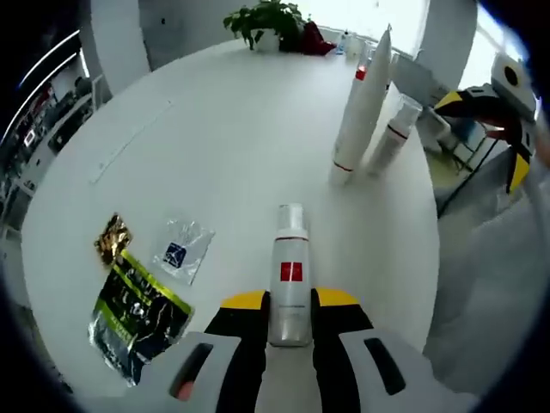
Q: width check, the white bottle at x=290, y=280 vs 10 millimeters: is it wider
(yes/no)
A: Yes.
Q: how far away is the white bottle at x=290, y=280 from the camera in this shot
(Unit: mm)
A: 113 millimeters.
